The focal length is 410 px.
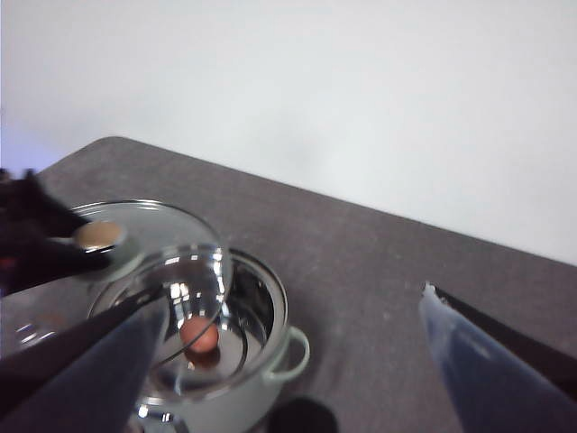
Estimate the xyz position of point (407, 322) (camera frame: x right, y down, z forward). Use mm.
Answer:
(183, 176, 666)

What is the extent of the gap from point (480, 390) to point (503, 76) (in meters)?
0.683

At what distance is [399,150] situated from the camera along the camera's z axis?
79.3 centimetres

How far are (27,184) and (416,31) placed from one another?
59.5 cm

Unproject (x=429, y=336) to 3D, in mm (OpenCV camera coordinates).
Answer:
(37, 34, 113)

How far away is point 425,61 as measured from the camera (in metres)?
0.683

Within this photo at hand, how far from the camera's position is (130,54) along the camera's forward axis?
90.4 cm

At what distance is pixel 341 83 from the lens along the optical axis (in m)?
0.761

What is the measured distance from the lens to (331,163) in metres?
0.871

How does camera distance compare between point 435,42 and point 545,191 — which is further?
point 545,191

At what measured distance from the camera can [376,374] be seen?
1.935ft

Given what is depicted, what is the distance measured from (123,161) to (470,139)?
0.778 meters

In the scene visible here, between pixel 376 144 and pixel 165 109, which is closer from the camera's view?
pixel 376 144

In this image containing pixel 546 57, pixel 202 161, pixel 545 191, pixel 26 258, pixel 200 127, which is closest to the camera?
pixel 26 258

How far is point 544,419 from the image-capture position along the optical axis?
7.0cm

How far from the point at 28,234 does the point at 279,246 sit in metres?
0.503

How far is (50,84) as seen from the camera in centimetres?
104.6

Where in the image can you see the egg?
[200, 334]
